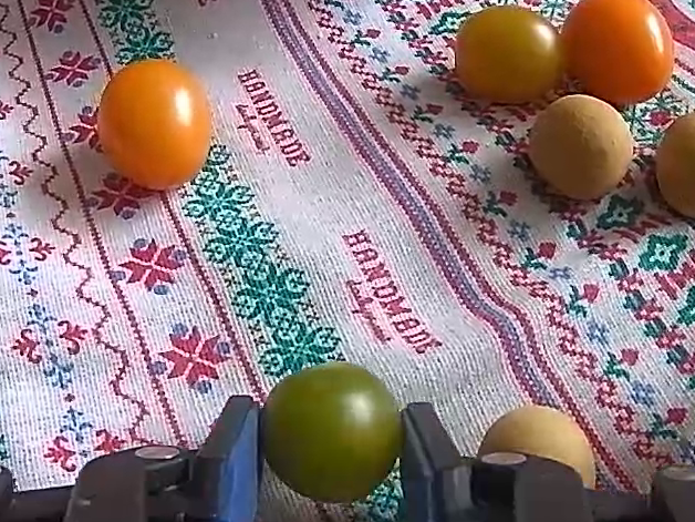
The dark green tomato at (334, 432) is offset from the lone orange tomato at (154, 122), in the camera's directions, by 5 centimetres to the right, 6 centimetres down and 6 centimetres back.
the depth move for the olive tomato at (508, 53) to reach the dark green tomato at (334, 432), relative to the camera, is closer
Left/right direction to push the dark green tomato at (334, 432) to the olive tomato at (508, 53): right.
